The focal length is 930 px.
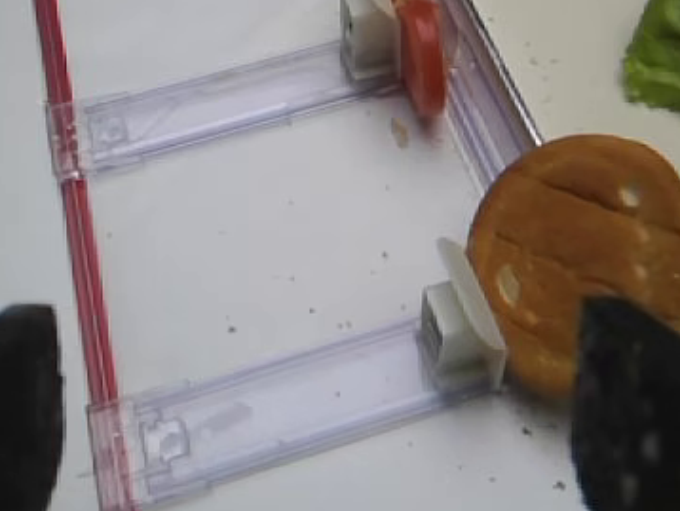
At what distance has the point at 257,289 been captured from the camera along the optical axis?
0.363 m

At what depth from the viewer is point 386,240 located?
14.57 inches

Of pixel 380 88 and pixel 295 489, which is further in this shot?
pixel 380 88

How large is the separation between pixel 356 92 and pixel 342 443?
0.501 ft

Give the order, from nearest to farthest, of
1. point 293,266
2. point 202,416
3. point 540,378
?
point 540,378 → point 202,416 → point 293,266

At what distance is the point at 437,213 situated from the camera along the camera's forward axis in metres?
0.374

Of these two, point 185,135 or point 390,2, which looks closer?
point 390,2

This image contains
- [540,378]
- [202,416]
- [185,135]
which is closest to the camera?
[540,378]

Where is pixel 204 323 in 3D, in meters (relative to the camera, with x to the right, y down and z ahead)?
(-0.052, 0.026, 0.358)

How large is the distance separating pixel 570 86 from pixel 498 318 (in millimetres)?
124

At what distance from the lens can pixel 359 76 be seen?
397mm

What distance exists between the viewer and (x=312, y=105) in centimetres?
40.1

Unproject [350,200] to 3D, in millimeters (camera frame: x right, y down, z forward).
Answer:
(4, -22, 379)

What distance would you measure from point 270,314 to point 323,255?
0.104 feet

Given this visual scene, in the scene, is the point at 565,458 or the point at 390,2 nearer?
the point at 565,458

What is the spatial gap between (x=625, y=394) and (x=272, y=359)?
25.2cm

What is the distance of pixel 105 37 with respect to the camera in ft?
1.397

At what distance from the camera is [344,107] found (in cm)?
40.0

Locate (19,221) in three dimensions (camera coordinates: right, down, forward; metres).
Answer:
(-0.133, -0.014, 0.383)

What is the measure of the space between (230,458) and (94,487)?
48mm

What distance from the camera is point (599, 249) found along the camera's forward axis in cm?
30.4

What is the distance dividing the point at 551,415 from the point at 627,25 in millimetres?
180

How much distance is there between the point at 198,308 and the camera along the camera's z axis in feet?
1.184
